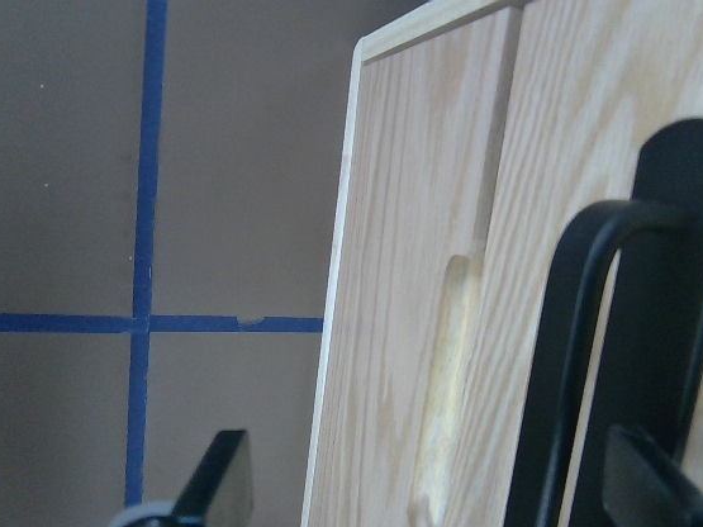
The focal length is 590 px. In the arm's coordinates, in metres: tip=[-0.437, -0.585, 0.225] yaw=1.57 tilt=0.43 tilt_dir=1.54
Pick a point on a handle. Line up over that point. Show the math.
Handle: at (673, 240)
Where the gripper would land: (255, 295)
Error right in the picture ≈ 0.056 m
Error up in the picture ≈ 0.054 m
Picture right, in the arm's axes = (cos(yaw), sin(yaw)) = (cos(1.57), sin(1.57)) = (0.001, 1.000)
Picture up, in the arm's axes = (-sin(yaw), cos(yaw)) = (-1.000, 0.001)
Move = error right × picture right + error up × picture up = 0.056 × (0.001, 1.000) + 0.054 × (-1.000, 0.001) = (-0.054, 0.056) m
New position = tip + move = (-0.437, -0.585) + (-0.054, 0.056) = (-0.491, -0.529) m
Distance to move = √((-0.054)² + 0.056²) = 0.078 m
Lined up before the move (within 0.02 m)? 0.078 ≥ 0.02, so no
